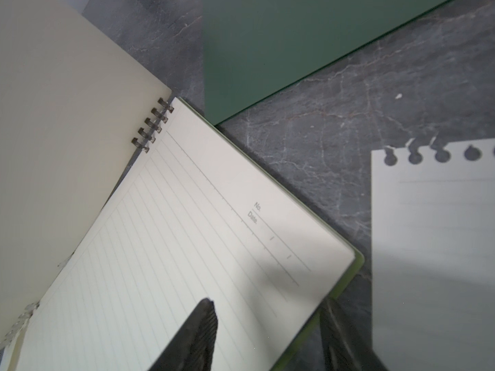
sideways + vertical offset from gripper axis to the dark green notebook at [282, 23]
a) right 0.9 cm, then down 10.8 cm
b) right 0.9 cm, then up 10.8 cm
b) right 0.9 cm, then up 10.8 cm
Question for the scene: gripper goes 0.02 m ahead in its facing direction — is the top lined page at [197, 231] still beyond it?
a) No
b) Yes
b) Yes
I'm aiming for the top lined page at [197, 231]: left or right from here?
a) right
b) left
b) left
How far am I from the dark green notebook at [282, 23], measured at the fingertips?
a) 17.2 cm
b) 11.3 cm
a) 17.2 cm
